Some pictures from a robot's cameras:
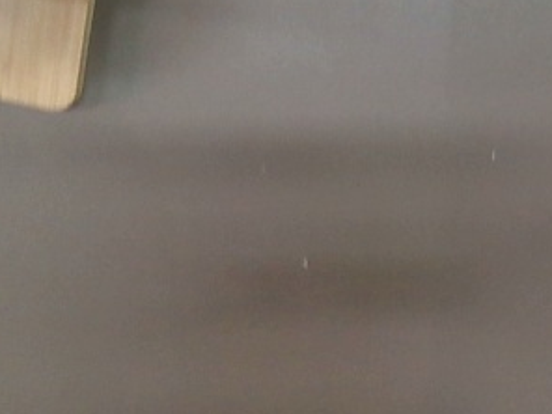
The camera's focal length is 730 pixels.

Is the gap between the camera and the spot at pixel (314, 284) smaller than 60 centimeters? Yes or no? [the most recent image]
Yes
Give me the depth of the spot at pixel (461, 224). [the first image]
~48.3 centimeters
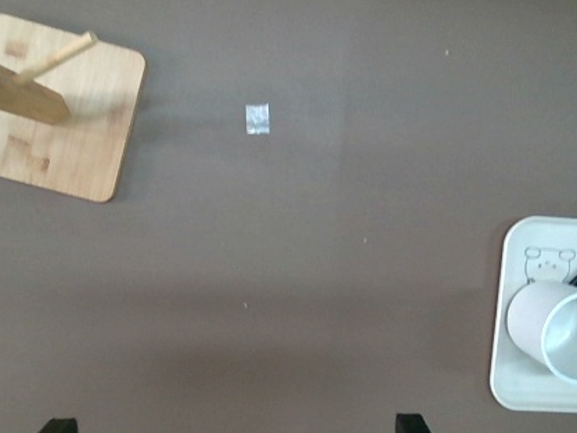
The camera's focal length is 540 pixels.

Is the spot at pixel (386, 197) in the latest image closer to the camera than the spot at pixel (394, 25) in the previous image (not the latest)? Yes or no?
No
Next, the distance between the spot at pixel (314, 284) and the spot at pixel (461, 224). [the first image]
~10.9 centimeters
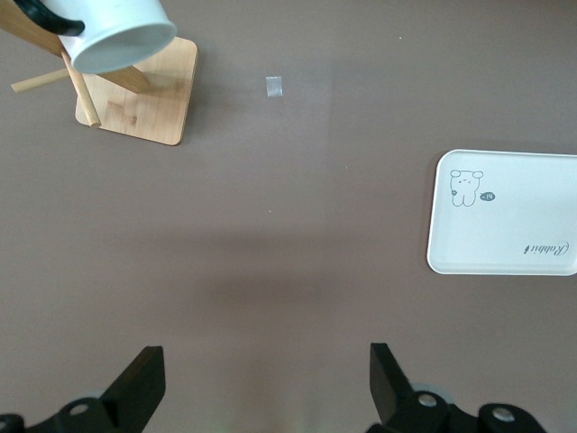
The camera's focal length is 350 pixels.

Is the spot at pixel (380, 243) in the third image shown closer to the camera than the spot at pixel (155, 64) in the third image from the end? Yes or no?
No
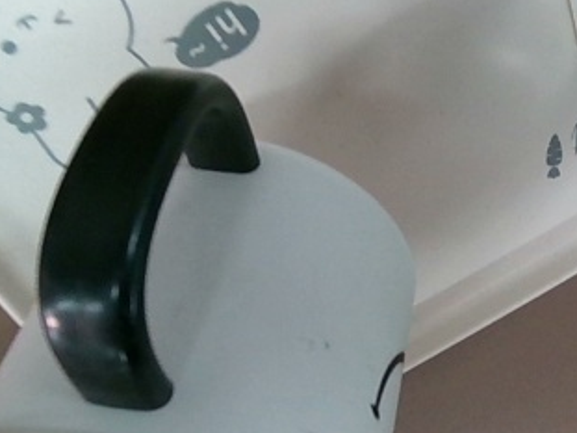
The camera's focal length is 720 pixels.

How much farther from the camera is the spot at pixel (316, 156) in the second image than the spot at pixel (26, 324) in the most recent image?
43.0 centimeters
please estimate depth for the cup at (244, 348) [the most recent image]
~13.1 centimeters
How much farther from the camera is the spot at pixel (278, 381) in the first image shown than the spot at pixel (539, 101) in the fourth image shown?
26.0 centimeters
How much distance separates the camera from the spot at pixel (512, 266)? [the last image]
~27.9 centimeters
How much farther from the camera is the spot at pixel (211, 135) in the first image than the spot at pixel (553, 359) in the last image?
18.0 centimeters
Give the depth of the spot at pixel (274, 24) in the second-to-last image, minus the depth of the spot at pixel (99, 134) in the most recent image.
42.2 centimeters
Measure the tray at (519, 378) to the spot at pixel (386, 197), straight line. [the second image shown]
~25.8 centimeters
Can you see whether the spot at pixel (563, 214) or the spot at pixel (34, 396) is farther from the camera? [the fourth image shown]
The spot at pixel (563, 214)
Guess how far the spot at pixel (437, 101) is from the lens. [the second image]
~58.5 centimeters
